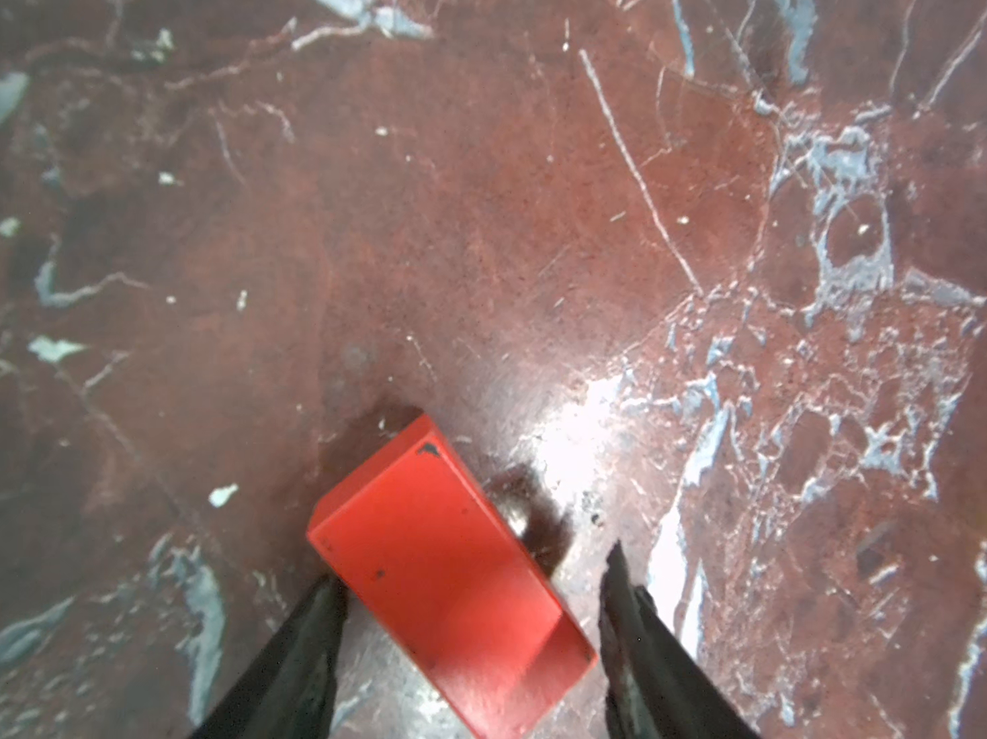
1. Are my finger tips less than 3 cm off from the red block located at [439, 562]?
Yes
